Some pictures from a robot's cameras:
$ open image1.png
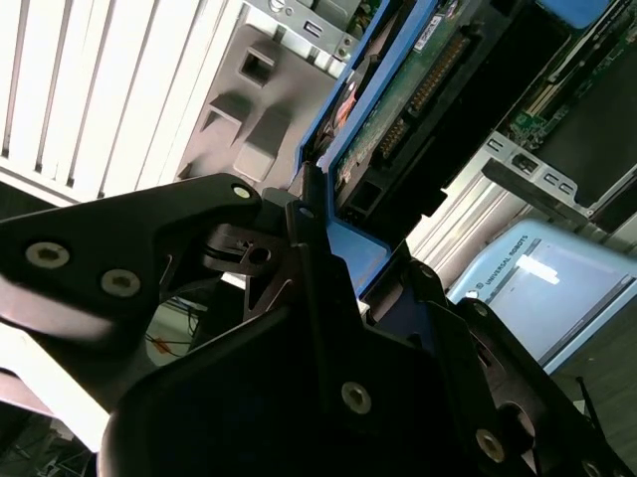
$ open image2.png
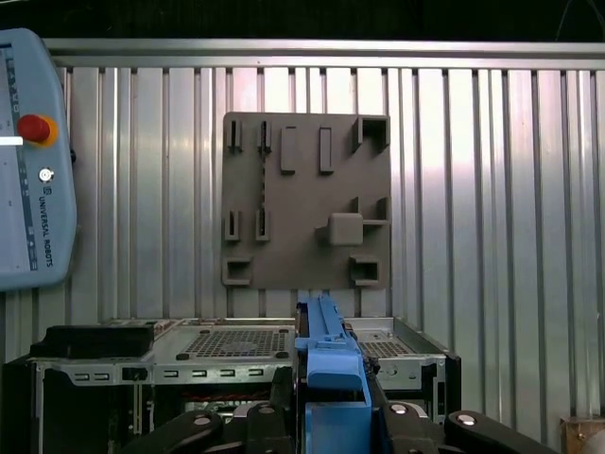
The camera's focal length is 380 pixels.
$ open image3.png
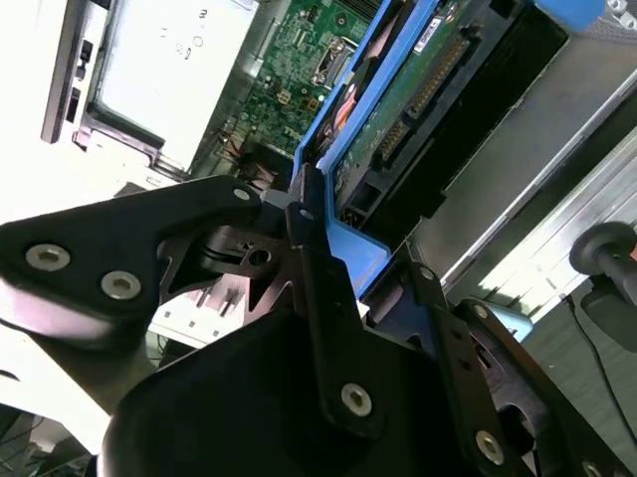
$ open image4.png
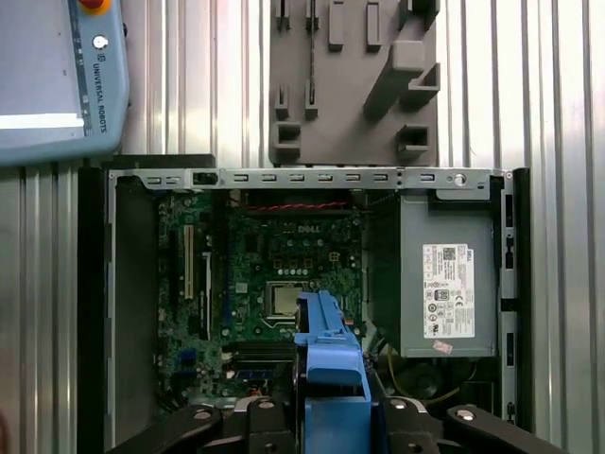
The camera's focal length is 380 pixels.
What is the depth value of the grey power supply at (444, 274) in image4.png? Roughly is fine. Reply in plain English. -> It's about 31 cm away.
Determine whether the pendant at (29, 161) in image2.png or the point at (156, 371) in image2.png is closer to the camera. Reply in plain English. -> The point at (156, 371) in image2.png is closer.
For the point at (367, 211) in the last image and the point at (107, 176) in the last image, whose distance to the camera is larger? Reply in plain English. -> The point at (367, 211) in the last image.
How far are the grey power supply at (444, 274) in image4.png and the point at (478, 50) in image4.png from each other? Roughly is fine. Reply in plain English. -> I'd say 33 cm.
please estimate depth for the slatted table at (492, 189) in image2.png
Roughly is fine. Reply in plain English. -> It's 48 cm away.
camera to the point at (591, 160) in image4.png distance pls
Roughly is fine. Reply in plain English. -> 47 cm from the camera.
